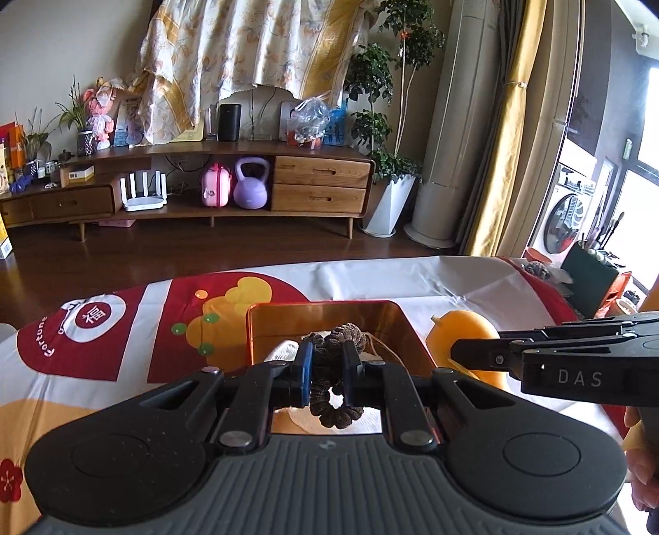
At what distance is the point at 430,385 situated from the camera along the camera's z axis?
0.299ft

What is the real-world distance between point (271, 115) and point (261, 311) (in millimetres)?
1581

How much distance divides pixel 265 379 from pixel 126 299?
39.7cm

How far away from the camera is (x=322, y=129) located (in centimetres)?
148.3

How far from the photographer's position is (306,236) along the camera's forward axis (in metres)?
1.68

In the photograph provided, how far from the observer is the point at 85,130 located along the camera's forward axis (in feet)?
3.74

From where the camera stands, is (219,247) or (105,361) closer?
(105,361)

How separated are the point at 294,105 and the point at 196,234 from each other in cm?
87.8

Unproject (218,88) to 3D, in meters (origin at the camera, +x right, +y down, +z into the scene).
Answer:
(-0.531, -0.922, 1.266)

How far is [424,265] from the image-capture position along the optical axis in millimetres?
585

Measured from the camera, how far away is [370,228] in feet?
5.92

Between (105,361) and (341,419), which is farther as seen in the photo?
(105,361)

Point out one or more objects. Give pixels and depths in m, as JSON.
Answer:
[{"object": "washing machine", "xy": [564, 222], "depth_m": 1.698}]

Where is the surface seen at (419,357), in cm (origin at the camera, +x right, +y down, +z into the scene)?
(10.1, 9.0, 31.3)

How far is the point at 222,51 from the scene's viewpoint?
1.18 metres

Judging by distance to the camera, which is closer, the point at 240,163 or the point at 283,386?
the point at 283,386

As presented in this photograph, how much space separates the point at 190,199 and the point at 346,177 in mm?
853

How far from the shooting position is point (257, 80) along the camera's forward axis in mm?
1307
